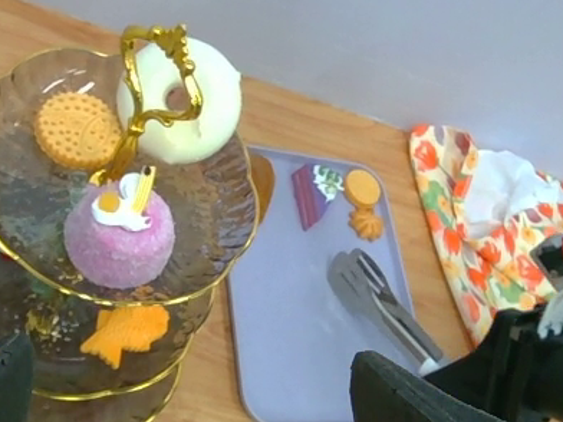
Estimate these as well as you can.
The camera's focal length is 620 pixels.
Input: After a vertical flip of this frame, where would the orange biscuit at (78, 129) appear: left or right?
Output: left
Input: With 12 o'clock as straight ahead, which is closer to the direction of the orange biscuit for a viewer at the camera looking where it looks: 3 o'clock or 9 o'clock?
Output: 9 o'clock
